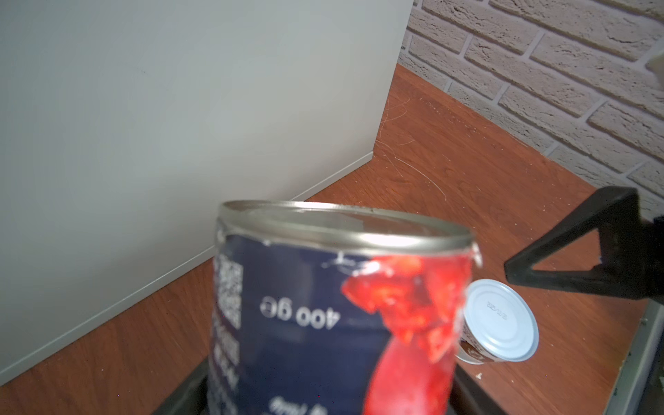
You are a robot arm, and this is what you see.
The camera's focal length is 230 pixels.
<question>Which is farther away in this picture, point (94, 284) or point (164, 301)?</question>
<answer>point (164, 301)</answer>
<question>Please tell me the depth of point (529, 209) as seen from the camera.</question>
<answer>39.4 cm</answer>
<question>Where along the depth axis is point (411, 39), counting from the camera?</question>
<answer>61.1 cm</answer>
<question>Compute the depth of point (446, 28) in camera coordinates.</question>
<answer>53.7 cm</answer>
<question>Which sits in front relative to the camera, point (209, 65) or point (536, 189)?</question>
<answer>point (209, 65)</answer>
